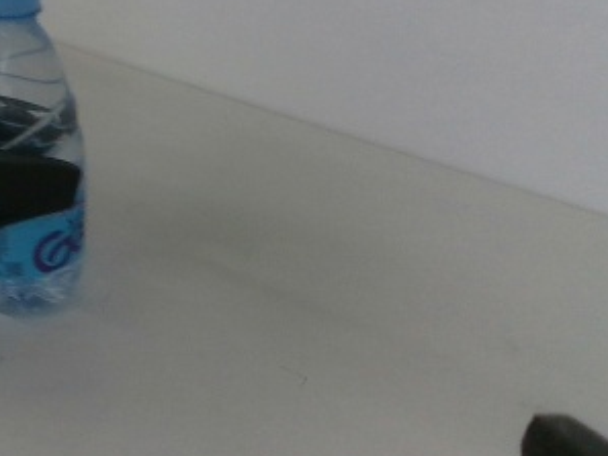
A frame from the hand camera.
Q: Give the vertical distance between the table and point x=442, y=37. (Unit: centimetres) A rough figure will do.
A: 8
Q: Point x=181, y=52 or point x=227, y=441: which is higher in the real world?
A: point x=181, y=52
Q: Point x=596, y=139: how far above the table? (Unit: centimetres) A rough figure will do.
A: 5
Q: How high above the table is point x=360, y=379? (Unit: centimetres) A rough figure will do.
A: 0
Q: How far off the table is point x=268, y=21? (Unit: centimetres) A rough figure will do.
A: 6
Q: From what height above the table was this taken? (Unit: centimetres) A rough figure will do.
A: 32
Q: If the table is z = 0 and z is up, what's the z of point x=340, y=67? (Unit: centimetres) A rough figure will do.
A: 4
